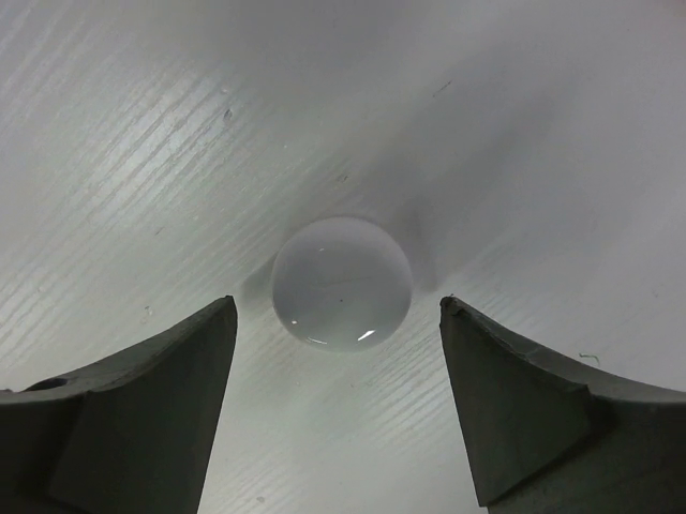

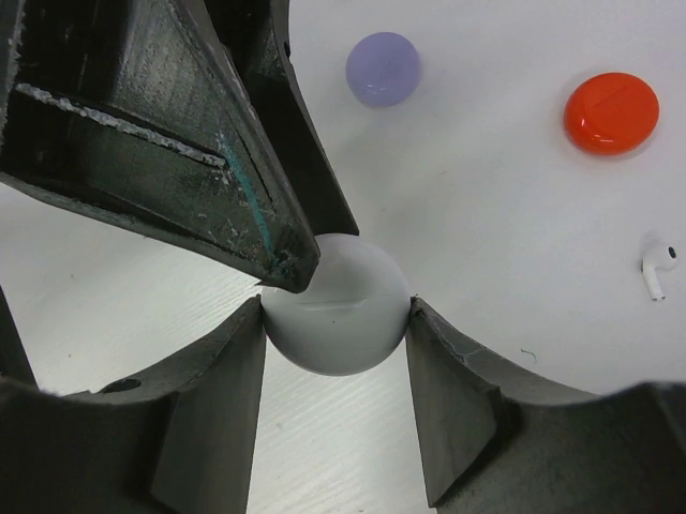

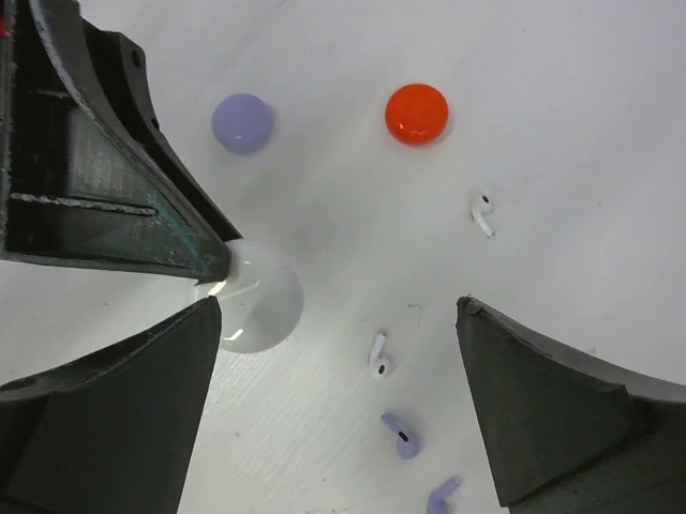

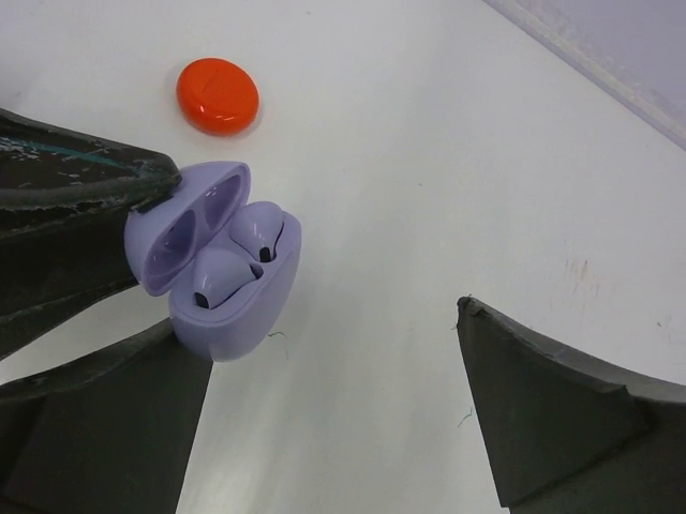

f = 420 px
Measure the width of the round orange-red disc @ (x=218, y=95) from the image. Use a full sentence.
The physical width of the round orange-red disc @ (x=218, y=95) comes out to 0.048 meters.
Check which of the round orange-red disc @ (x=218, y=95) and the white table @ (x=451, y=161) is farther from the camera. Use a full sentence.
When the round orange-red disc @ (x=218, y=95) and the white table @ (x=451, y=161) are compared by camera distance, the farther is the white table.
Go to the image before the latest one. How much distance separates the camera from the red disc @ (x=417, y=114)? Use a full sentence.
From where the picture was taken, the red disc @ (x=417, y=114) is about 0.317 meters away.
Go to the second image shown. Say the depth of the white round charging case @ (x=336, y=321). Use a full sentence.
The depth of the white round charging case @ (x=336, y=321) is 0.127 meters.
